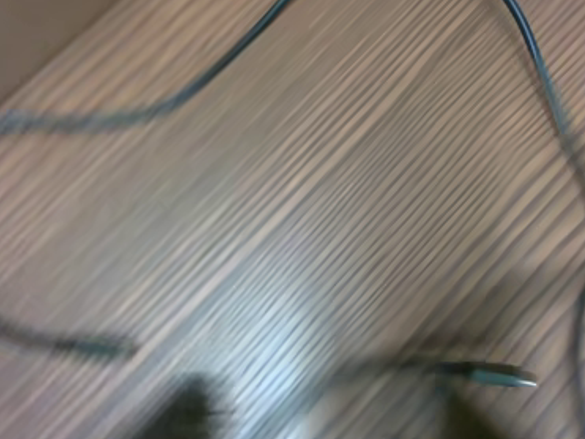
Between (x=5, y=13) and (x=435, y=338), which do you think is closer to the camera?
(x=435, y=338)

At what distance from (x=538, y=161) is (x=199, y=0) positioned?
214 millimetres

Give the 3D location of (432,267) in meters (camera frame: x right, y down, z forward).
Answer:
(0.072, 0.025, 0.258)

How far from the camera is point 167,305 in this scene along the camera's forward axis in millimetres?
270

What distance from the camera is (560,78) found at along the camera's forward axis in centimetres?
27.0

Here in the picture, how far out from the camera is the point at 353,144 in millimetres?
276

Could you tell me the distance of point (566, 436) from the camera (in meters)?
0.235

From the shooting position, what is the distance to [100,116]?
0.296 m

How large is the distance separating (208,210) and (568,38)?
0.221 metres

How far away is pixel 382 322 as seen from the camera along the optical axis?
256 millimetres

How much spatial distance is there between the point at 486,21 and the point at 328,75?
0.312 feet

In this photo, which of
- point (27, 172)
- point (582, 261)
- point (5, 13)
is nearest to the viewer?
point (582, 261)

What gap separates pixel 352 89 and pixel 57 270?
0.186m

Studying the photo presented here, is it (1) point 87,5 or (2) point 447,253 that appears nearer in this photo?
(2) point 447,253

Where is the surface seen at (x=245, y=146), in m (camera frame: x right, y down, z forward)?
(-0.025, -0.040, 0.283)

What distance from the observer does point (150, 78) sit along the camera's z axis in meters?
0.297

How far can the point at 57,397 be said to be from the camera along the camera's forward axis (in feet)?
0.879

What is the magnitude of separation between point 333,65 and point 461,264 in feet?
0.426

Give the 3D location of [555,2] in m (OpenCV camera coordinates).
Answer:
(0.150, -0.124, 0.278)

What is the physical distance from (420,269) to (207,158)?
0.129 meters

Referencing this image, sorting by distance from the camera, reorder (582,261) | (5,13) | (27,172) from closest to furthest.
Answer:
(582,261), (5,13), (27,172)

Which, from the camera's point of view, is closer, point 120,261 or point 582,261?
point 582,261

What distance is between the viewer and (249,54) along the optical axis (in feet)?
0.962
